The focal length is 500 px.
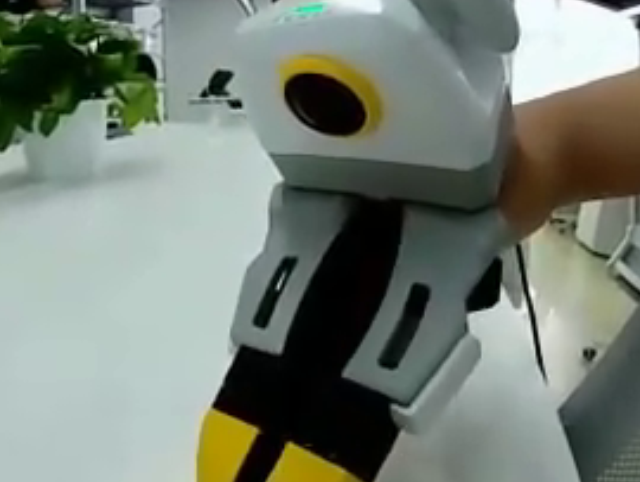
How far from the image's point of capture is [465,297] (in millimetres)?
137

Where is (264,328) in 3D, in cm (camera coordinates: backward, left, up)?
(-15.6, 1.8, -2.8)

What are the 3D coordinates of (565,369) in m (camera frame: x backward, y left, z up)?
(-1.970, -1.103, -0.484)

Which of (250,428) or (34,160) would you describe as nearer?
(250,428)

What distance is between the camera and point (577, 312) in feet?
8.660

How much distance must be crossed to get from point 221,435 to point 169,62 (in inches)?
234.33

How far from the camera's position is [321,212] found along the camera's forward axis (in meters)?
0.172

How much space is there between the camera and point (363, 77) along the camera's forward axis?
12.0 centimetres

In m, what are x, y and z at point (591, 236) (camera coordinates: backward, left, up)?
(-4.037, -2.447, 0.170)

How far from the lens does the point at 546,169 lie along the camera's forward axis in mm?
199

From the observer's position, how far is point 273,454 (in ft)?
0.453

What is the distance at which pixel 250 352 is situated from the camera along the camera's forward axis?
0.505 feet

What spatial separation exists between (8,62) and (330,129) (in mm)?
668

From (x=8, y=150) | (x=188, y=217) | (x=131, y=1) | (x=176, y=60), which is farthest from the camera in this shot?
(x=176, y=60)

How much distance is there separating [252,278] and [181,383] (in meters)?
0.091

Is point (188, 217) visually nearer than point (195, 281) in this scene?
No

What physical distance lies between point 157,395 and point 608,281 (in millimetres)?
3942

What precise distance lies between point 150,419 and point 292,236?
0.105 meters

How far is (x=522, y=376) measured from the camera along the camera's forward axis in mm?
280

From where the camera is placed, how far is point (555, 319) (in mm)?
2502

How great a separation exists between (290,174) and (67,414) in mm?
142

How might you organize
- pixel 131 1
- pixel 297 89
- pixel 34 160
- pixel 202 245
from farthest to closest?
pixel 131 1 > pixel 34 160 > pixel 202 245 > pixel 297 89

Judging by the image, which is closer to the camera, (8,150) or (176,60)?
(8,150)
